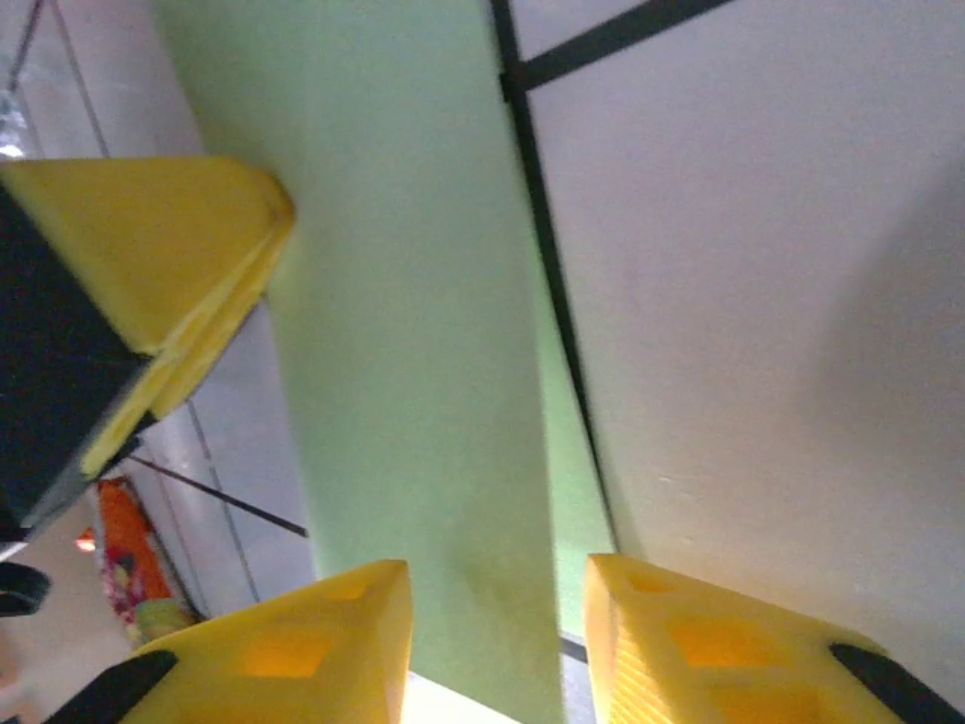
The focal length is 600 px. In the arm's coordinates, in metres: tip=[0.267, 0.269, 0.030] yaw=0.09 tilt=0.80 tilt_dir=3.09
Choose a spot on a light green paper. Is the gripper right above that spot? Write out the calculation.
Light green paper: pixel (367, 101)
Going straight down, the gripper lands at: (571, 533)
Error right in the picture ≈ -0.047 m
Error up in the picture ≈ 0.072 m
Picture right, in the arm's axes = (cos(yaw), sin(yaw)) = (cos(0.09), sin(0.09)) = (0.996, 0.090)
Picture up, in the arm's axes = (-sin(yaw), cos(yaw)) = (-0.090, 0.996)
Move = error right × picture right + error up × picture up = -0.047 × (0.996, 0.090) + 0.072 × (-0.090, 0.996) = (-0.053, 0.067) m
Target = tip + move = (0.267, 0.269) + (-0.053, 0.067) = (0.214, 0.336) m
Distance to move = √((-0.053)² + 0.067²) = 0.085 m
Lined up (within 0.02 m)? 0.085 ≥ 0.02, so no
